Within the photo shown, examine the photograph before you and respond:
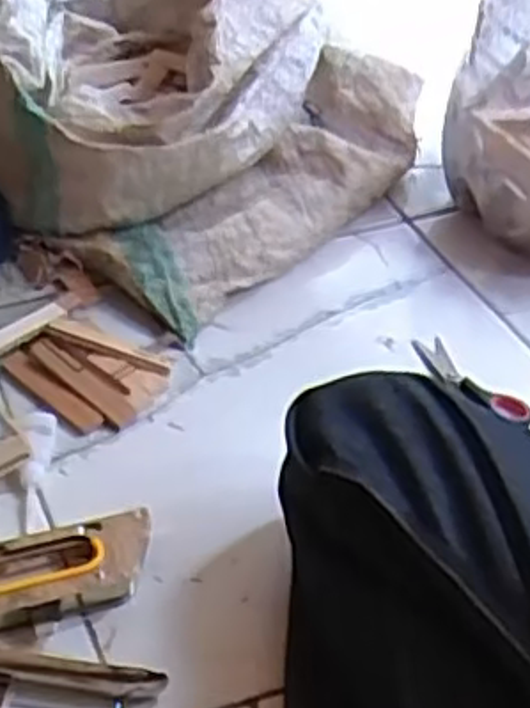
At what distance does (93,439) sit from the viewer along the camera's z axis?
0.706 m

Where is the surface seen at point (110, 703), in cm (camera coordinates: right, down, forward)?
(-8.4, 19.2, 54.2)

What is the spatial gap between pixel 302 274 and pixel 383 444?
35.6cm

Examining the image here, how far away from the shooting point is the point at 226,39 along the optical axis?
80.9 centimetres

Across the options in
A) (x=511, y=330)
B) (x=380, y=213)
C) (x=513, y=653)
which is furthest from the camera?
(x=380, y=213)

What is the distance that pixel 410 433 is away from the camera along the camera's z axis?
1.762ft

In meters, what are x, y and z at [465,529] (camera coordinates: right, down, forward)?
(0.096, 0.085, 0.498)

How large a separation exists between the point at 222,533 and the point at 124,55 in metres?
0.601

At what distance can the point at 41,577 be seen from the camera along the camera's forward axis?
1.916 feet

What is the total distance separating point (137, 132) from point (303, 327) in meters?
0.198

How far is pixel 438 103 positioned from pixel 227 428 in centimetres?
121.3

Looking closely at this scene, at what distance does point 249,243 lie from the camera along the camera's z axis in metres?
0.843

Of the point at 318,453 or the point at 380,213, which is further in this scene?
the point at 380,213

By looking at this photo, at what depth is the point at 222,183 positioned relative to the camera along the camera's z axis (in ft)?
2.870

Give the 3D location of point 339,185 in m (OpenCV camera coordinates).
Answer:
(0.062, -0.143, 0.894)

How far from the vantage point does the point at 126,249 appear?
80.8cm

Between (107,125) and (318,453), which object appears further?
(107,125)

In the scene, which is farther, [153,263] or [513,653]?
[153,263]

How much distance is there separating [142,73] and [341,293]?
0.355 meters

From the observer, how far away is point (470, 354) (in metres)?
0.813

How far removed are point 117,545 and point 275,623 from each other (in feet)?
0.356

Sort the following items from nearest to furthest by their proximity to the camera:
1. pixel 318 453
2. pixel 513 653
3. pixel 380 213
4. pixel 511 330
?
pixel 513 653 < pixel 318 453 < pixel 511 330 < pixel 380 213

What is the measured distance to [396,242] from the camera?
0.938 m
